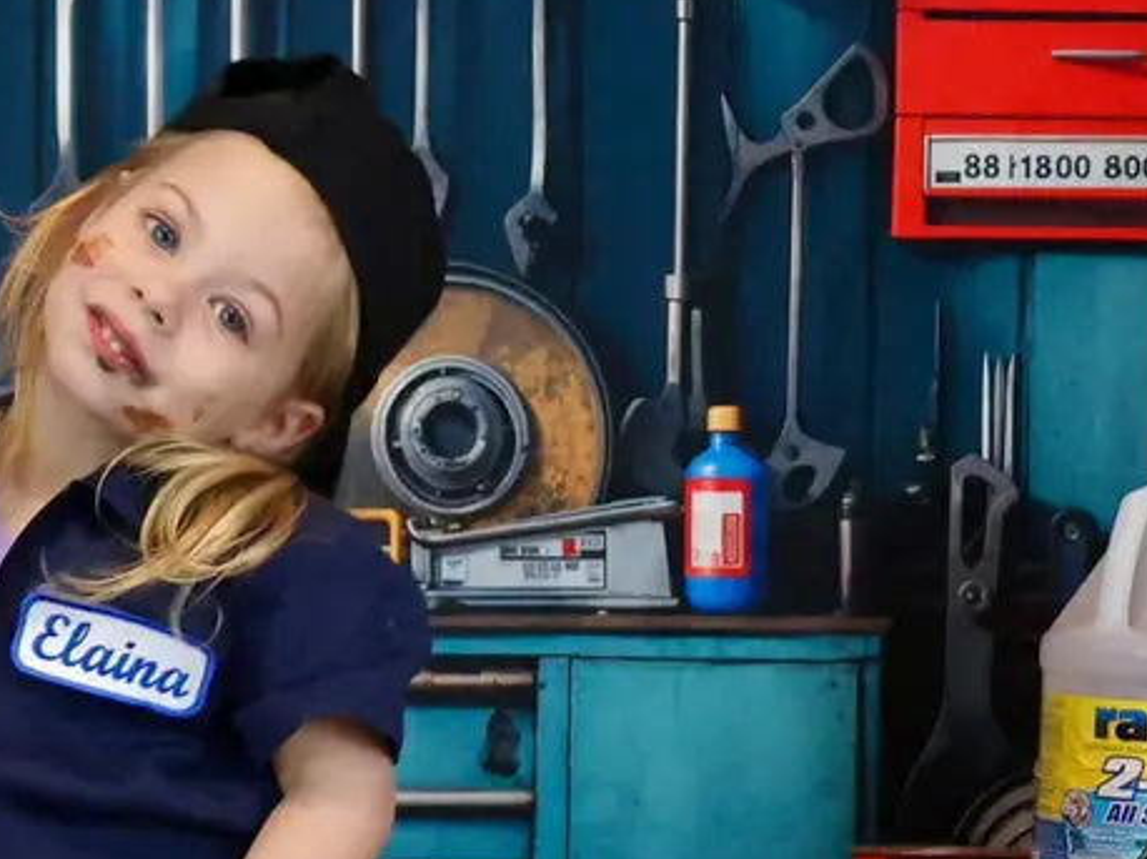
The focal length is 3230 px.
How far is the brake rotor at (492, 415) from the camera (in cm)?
277.1
